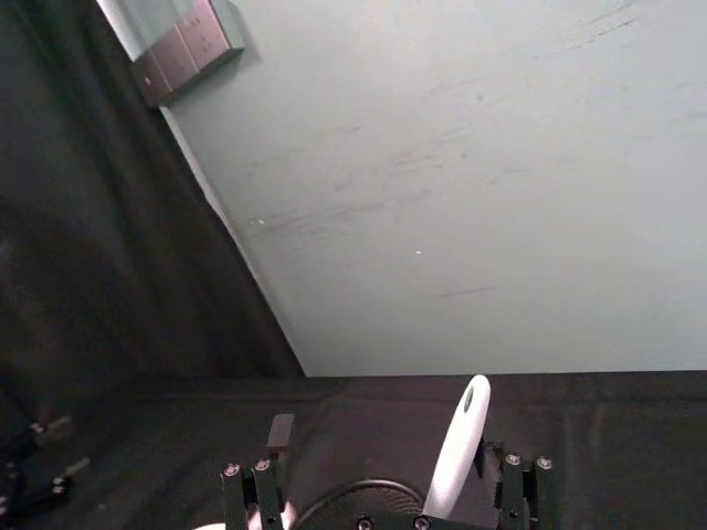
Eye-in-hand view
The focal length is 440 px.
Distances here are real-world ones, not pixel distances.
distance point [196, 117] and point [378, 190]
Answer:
about 43 centimeters
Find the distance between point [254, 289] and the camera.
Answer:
about 99 centimeters
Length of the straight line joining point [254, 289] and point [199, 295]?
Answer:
about 12 centimeters
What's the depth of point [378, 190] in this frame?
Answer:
about 77 centimeters
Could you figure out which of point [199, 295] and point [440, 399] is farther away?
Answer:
point [199, 295]
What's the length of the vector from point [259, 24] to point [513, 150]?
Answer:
about 47 centimeters
